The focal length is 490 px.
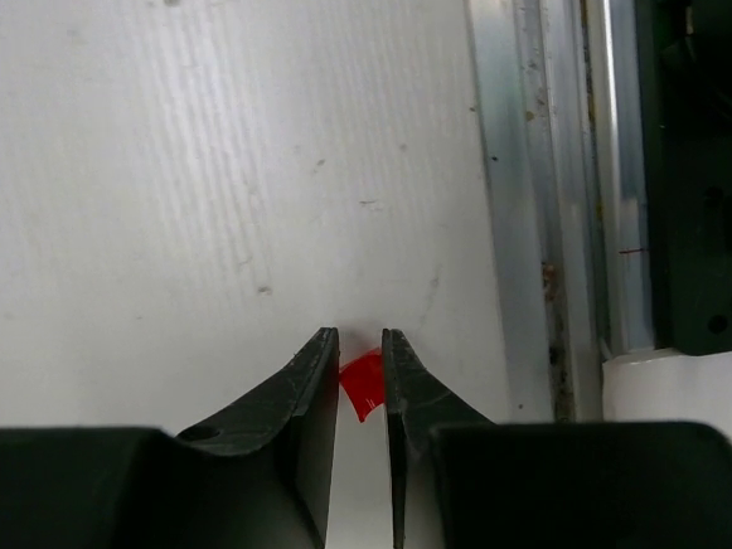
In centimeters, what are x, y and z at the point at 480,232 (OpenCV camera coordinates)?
(3.6, -1.3, 15.3)

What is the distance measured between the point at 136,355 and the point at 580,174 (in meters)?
0.157

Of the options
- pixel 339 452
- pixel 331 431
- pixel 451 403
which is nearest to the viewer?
pixel 451 403

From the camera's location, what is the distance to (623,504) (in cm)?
3.0

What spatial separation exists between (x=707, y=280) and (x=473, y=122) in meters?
0.086

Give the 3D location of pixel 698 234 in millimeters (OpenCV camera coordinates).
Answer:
(100, -12, 145)

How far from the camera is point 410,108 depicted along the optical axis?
0.147 metres

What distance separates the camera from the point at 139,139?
14.8cm

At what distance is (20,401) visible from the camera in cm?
15.9

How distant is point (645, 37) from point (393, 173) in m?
0.082

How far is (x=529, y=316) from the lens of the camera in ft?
0.532

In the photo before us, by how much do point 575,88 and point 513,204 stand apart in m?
0.043

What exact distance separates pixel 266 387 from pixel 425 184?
0.269 ft

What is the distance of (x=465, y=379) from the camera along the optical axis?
0.526 feet

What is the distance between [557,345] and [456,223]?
0.058 meters

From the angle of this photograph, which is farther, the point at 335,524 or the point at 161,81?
the point at 335,524

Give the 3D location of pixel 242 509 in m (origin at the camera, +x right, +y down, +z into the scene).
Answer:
(-0.014, 0.026, 0.053)

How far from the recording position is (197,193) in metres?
0.150

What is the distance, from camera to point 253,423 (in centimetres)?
7.8

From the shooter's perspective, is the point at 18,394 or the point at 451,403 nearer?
the point at 451,403

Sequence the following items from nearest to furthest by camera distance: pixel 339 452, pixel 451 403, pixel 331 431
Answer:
pixel 451 403 < pixel 331 431 < pixel 339 452

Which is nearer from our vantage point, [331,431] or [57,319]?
[331,431]

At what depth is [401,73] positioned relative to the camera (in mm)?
146
